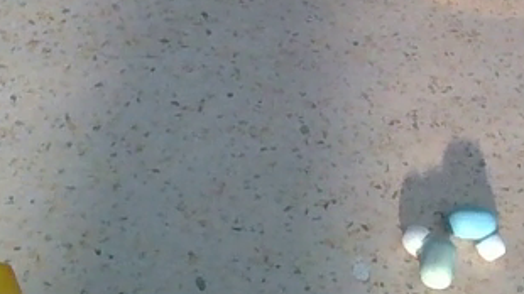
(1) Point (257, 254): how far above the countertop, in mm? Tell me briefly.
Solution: Measured up from the countertop, point (257, 254) is at 0 mm.
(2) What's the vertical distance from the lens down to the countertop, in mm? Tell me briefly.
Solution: The camera is 254 mm above the countertop.
